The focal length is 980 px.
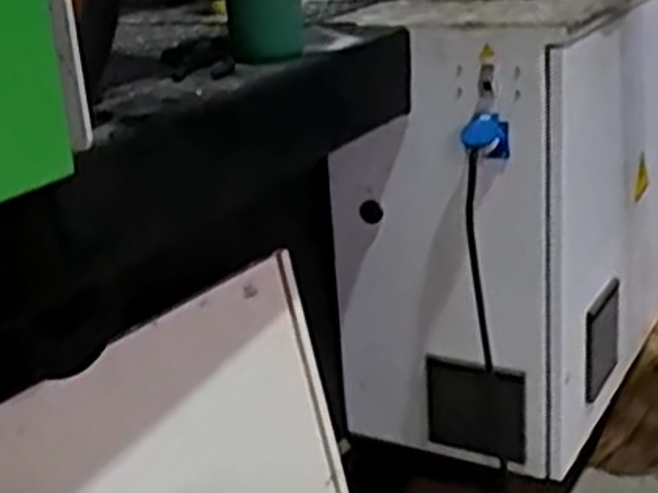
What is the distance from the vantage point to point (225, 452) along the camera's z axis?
116.0cm

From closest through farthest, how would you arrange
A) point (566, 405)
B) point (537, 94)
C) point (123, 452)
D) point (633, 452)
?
point (123, 452) < point (537, 94) < point (566, 405) < point (633, 452)

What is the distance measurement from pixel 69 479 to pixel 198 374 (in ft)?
0.646

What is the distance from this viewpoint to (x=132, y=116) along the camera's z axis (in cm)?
89.3

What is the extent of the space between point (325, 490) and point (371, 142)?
0.473 metres

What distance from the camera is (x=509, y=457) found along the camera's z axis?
1401 mm

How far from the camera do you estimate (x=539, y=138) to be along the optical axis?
1.266 meters

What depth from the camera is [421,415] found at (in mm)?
1515

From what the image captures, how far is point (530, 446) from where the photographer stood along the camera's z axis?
1.403 meters

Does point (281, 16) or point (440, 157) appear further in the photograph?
point (440, 157)

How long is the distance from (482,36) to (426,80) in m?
0.097

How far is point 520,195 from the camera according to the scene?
129.3 centimetres

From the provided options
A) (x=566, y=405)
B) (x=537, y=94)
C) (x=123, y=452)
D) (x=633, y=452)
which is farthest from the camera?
(x=633, y=452)

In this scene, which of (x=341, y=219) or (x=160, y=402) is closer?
(x=160, y=402)

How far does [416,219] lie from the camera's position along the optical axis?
4.548ft

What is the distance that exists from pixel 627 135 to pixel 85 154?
1.015 meters

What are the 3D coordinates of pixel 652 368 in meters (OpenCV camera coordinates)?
(0.572, 0.215, 1.804)

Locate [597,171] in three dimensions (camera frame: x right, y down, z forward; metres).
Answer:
(0.374, -0.105, 1.404)

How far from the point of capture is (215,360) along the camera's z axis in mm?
1136

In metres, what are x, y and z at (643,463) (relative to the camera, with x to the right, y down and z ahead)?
(0.533, 0.370, 1.737)

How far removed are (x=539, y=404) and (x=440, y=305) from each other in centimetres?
18.9

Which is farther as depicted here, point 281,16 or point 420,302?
point 420,302

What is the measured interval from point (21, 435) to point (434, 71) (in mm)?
700
